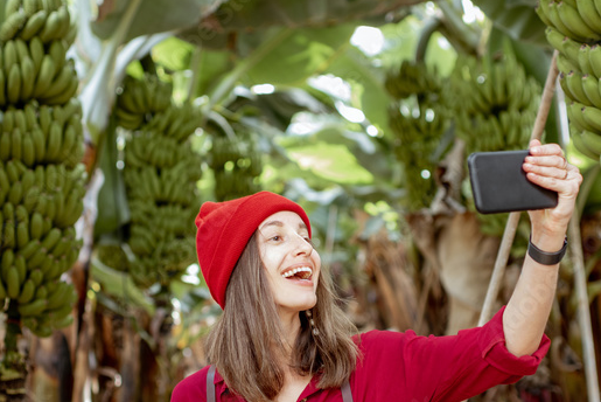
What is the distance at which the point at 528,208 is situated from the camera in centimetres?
143

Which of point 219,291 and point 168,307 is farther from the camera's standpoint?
point 168,307

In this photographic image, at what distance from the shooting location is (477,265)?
13.4ft

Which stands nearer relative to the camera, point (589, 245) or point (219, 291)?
point (219, 291)

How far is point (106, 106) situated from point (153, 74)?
0.75 meters

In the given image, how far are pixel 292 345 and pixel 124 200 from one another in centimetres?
253

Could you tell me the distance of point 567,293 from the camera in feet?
13.7

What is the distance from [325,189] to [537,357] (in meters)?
6.11

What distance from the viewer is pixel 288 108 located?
19.5 feet

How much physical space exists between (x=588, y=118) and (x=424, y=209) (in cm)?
261

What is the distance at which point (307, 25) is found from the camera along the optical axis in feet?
13.7

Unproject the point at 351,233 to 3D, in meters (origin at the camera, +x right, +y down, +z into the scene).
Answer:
(0.70, 0.45, 10.41)

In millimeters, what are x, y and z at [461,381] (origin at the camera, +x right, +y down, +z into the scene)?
(317, 356, 1473)

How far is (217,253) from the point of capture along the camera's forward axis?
1579mm

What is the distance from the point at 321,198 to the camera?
7.03m

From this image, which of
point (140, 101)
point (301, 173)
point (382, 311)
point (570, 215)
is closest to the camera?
point (570, 215)

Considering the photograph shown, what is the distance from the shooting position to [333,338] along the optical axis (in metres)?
1.52

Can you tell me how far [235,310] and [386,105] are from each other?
392 cm

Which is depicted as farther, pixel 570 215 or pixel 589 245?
pixel 589 245

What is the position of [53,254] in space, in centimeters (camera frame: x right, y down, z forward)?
(-90, 19, 272)

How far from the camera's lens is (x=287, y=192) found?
8355mm

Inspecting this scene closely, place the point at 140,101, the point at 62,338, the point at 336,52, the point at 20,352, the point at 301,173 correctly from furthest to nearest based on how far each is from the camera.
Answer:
the point at 301,173, the point at 336,52, the point at 140,101, the point at 62,338, the point at 20,352

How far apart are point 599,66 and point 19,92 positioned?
1.96 meters
